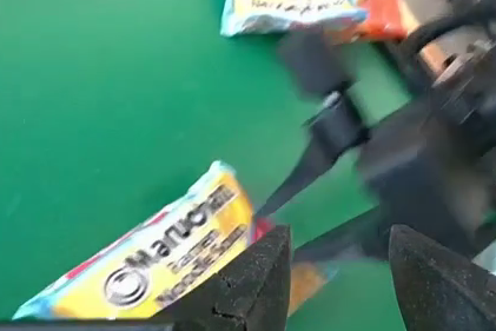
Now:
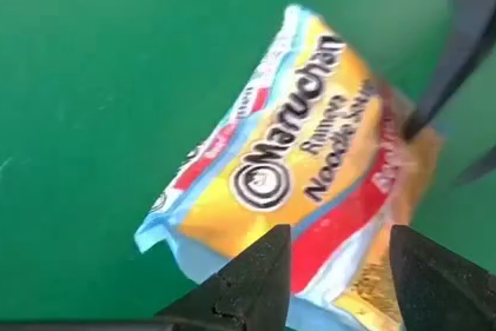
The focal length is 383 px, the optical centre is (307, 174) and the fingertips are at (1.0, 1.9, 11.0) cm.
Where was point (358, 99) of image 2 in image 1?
[230, 237]
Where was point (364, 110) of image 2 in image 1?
[230, 246]
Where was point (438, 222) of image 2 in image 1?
out of view
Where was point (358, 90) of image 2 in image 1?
[232, 230]
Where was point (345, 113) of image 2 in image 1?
[215, 245]
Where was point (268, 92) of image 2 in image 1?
[166, 214]
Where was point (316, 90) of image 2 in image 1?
[200, 222]
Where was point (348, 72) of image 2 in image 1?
[230, 214]
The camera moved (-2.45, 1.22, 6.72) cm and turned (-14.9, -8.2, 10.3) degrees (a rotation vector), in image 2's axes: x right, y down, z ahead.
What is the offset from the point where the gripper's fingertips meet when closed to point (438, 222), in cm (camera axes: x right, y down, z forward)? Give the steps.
Same point in image 1: out of view, so can't triangulate
Depth by eye ≈ 22.5 cm
Right of the camera = (x - centre x) × depth / focal length = (438 - 307) × 22.5 / 383 = 7.7 cm
Down from the camera = (y - centre y) × depth / focal length = (222 - 174) × 22.5 / 383 = 2.8 cm
From the fingertips = (right, down, depth) - fingertips = (7.7, 2.8, 22.5) - (1.0, 1.9, 11.0) = (6.7, 0.9, 11.5) cm
Is that point where the fingertips would close? no
